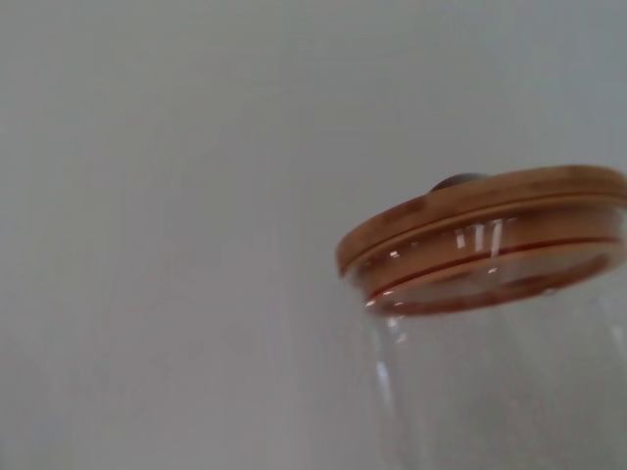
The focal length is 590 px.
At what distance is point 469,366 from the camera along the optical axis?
0.37 metres

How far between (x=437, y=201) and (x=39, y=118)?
0.39 metres

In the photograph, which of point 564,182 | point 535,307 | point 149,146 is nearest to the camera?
point 564,182

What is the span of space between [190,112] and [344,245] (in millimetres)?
236

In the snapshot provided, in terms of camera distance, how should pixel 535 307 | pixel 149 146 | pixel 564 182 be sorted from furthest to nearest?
pixel 149 146 → pixel 535 307 → pixel 564 182

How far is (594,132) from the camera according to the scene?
42.2cm

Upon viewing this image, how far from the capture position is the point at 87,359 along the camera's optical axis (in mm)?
444

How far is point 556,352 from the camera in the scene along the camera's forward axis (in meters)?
0.36

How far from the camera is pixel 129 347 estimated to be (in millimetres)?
440

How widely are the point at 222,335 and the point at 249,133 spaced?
0.512 ft

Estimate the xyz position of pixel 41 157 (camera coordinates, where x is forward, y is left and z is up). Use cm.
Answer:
(49.2, 22.9, 6.5)

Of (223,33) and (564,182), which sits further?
(223,33)

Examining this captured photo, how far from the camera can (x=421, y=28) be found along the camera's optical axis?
0.46 m

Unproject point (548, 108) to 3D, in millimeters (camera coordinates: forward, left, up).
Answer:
(432, -164, 93)

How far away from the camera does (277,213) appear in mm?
443

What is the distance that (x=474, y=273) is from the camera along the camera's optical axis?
27.4 cm

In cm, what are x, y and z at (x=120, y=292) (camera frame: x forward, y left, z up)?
(45.1, 15.1, -4.2)

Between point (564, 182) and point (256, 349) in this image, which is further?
point (256, 349)

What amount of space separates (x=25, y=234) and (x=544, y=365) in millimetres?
396

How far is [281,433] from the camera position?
0.41 meters

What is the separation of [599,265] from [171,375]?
0.29 m

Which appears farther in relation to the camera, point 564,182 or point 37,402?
point 37,402

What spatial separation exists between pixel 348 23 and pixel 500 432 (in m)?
0.32
